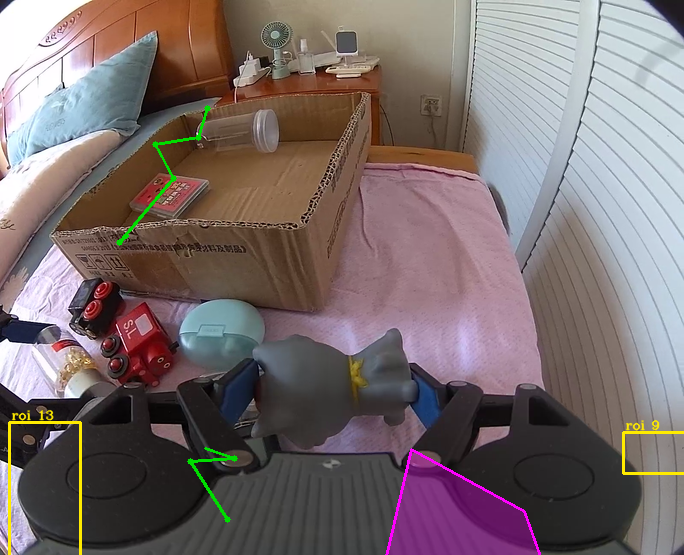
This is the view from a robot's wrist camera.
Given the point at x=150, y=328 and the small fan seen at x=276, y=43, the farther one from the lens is the small fan seen at x=276, y=43.
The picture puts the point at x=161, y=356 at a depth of 18.2 centimeters.
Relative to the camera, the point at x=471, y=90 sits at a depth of 89.7 centimeters.
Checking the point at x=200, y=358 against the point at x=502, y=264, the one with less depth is the point at x=200, y=358.
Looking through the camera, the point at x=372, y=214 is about 27.6 centimeters away.
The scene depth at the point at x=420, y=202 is 28.0 centimeters.
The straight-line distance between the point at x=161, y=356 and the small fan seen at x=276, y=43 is 103.6 centimeters.
